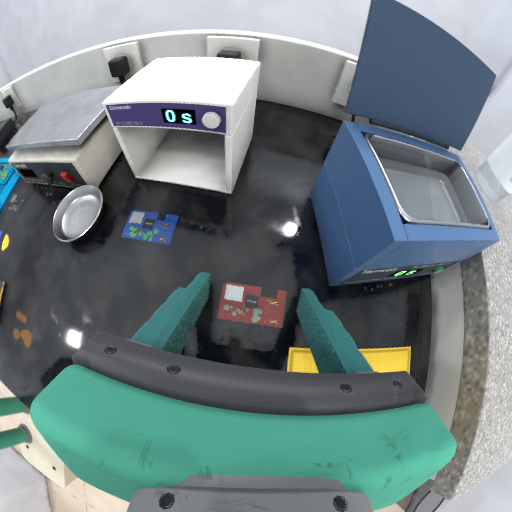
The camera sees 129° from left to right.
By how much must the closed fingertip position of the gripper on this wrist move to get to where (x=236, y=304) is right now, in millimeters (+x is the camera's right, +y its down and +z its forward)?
(-17, 12, 5)

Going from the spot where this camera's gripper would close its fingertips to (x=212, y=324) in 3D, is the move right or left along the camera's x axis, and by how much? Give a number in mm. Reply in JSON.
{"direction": "left", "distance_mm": 39}

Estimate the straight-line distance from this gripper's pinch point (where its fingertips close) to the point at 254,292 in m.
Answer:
0.010

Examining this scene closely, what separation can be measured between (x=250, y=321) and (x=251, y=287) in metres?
0.033

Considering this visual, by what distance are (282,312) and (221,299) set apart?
5.9 centimetres

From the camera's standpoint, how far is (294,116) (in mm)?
329

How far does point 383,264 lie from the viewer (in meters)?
0.166

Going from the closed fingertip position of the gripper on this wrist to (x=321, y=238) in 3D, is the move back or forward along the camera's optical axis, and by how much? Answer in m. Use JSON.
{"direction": "forward", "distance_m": 0.031}

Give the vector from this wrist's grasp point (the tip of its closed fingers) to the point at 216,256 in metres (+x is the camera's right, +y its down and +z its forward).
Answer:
(-0.039, -0.034, 0.021)

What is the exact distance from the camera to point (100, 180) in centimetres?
24.0

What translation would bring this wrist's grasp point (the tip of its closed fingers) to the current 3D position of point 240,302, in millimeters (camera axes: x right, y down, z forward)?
(-13, 10, 6)

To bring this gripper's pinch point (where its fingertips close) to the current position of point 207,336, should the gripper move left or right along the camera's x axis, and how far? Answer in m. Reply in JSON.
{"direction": "left", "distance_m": 0.043}

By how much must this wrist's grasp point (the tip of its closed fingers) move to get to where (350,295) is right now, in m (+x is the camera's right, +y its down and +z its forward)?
(0.101, 0.008, 0.019)

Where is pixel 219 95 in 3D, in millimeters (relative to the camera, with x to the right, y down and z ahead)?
(-29, -127, 147)

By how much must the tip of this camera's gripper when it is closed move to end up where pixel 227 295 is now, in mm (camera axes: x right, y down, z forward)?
(-26, 3, 6)

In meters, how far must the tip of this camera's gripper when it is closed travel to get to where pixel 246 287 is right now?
0.014

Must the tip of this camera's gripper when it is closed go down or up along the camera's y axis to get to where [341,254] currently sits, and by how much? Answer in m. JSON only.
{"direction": "up", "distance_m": 0.035}

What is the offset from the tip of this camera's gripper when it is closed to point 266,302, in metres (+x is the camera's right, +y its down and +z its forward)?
(0.011, 0.010, 0.008)

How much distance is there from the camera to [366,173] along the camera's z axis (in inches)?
5.61

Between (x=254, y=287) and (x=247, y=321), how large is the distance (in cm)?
3.4
